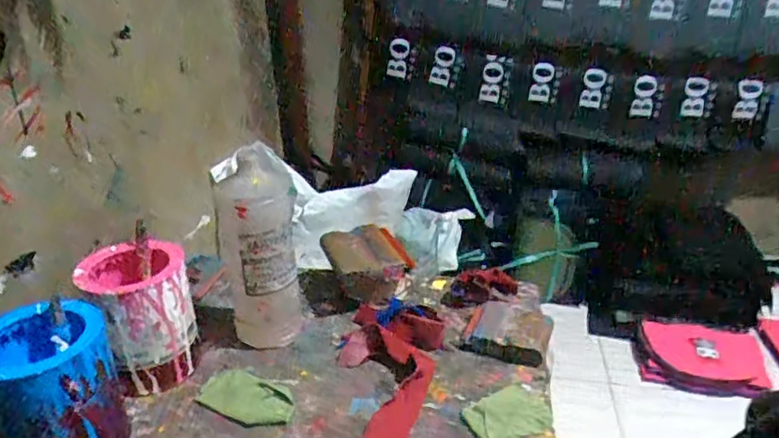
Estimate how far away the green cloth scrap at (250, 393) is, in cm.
62.4
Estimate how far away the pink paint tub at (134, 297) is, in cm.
64.4
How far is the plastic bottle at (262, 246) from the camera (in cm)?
68.6
